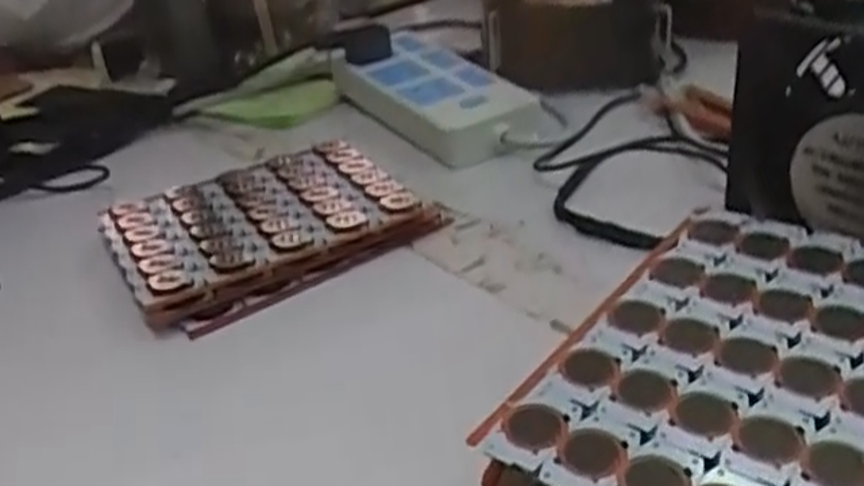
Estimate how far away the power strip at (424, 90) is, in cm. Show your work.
Edges: (331, 60), (501, 148)
Real size ≈ 12.5 cm
Apparent size = √((501 - 331)² + (148 - 60)²) = 191 px
Focal length ≈ 870 px
Depth = focal length × real size / apparent size = 870 × 12.5 / 191 = 56.9 cm
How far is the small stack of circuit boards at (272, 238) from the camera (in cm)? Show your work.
Edges: (134, 302), (401, 182)
Real size ≈ 15.1 cm
Apparent size = √((401 - 134)² + (302 - 182)²) = 293 px
Depth = focal length × real size / apparent size = 870 × 15.1 / 293 = 44.8 cm
